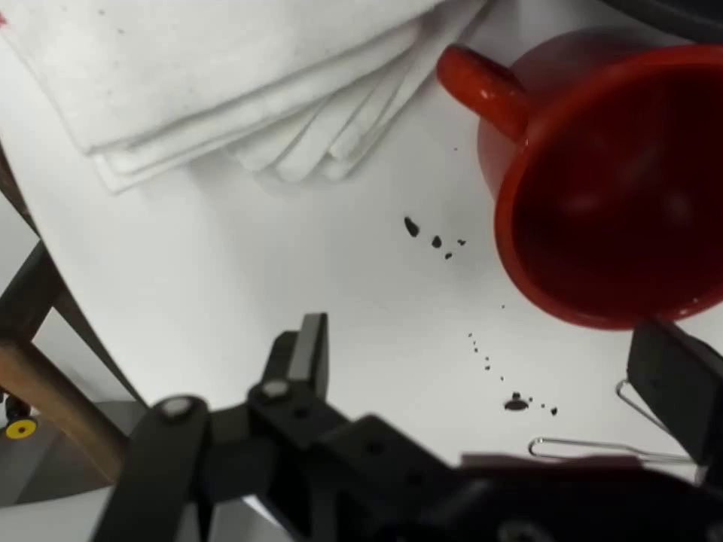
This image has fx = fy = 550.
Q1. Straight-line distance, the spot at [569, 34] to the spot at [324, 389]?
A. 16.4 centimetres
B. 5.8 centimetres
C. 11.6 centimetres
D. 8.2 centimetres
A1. A.

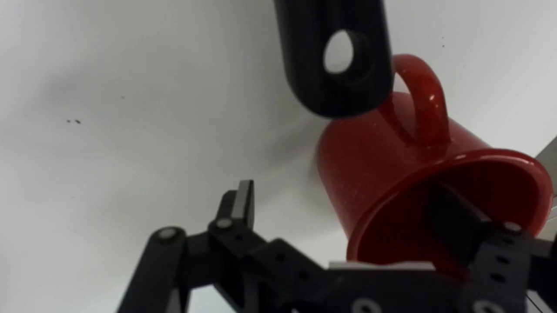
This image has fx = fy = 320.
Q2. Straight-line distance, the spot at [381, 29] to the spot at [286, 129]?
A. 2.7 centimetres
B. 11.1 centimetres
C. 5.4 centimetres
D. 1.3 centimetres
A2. B.

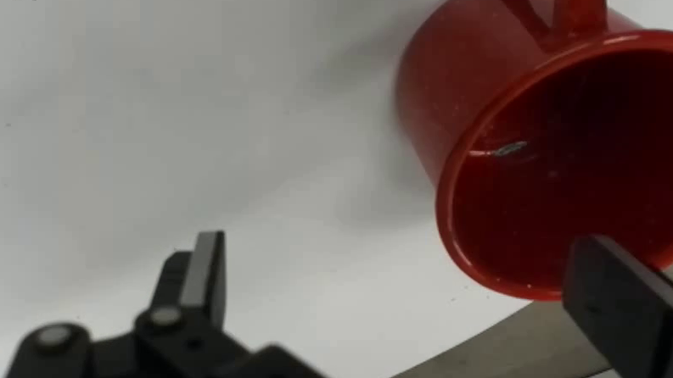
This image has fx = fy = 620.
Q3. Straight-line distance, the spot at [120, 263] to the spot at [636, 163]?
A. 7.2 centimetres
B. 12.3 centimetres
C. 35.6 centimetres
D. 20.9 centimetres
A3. D.

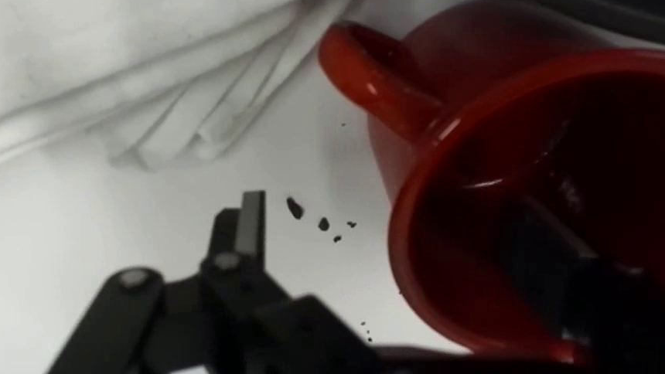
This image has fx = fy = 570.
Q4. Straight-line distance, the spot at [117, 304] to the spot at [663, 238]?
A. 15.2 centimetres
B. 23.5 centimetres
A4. A.

